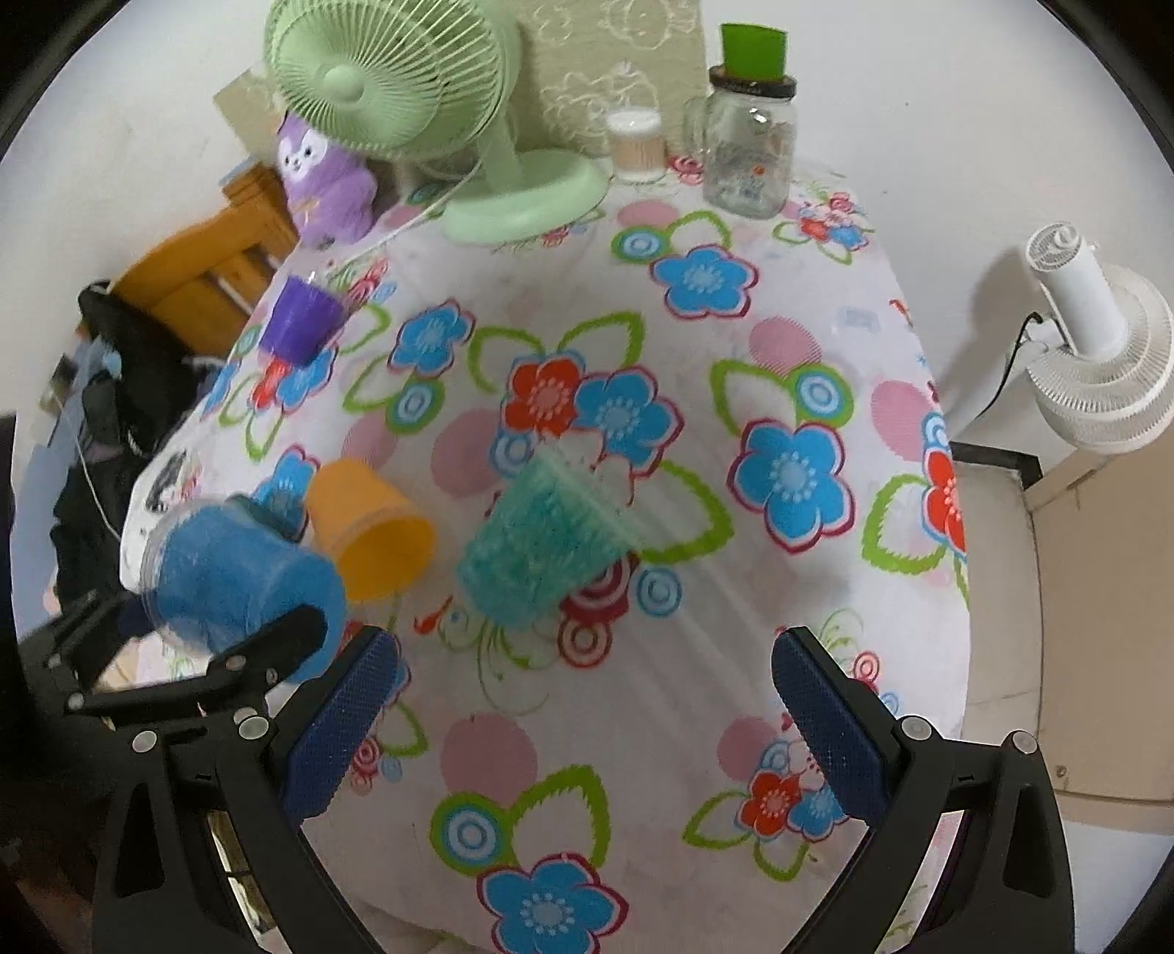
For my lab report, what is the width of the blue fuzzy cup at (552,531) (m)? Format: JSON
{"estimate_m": 0.056}
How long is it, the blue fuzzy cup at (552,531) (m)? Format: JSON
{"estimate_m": 0.080}
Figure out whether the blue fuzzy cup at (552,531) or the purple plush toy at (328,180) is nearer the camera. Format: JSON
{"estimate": "blue fuzzy cup"}
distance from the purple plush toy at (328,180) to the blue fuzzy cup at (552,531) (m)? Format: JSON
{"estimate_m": 0.493}
